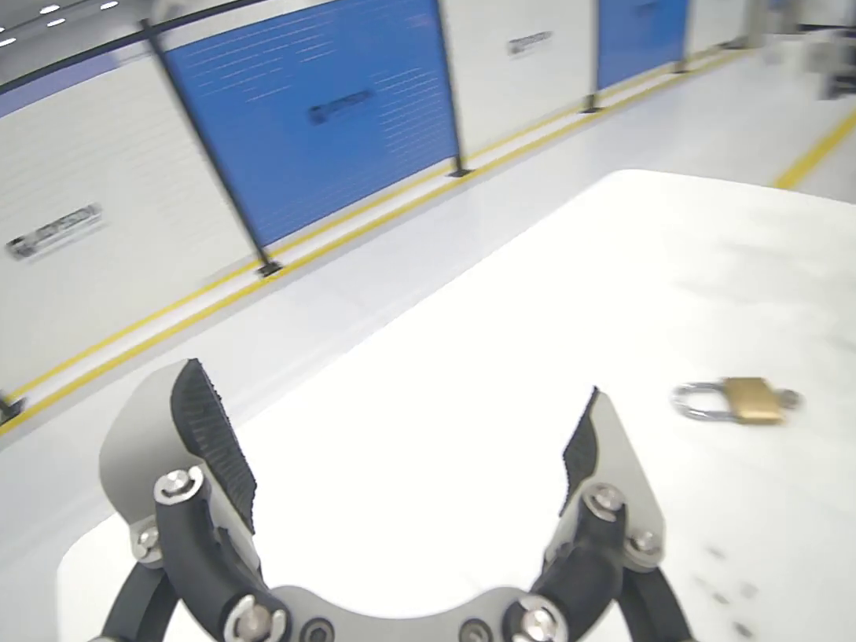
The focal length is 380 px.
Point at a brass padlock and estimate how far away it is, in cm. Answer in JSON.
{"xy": [753, 403], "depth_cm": 28.6}
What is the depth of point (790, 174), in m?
1.664
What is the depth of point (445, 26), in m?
1.923
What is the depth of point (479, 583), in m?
0.252
